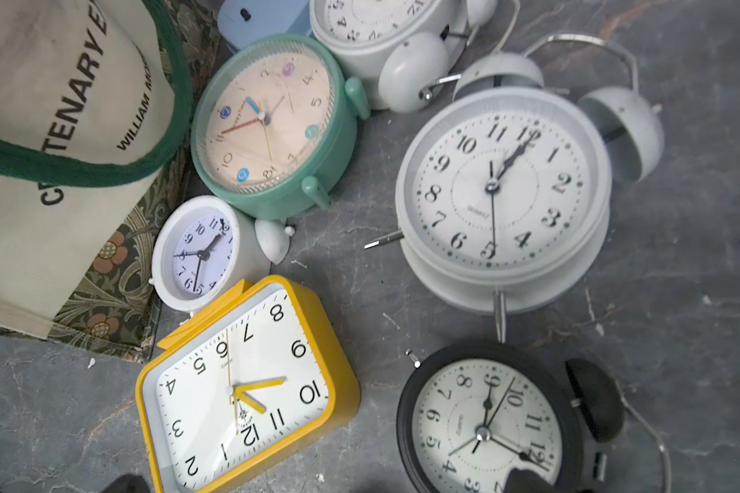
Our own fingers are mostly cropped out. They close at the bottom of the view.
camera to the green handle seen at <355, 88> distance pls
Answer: ~9.9 inches
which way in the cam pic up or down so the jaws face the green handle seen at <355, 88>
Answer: Up
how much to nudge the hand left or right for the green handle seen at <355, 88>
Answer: 0.6 inches to the right
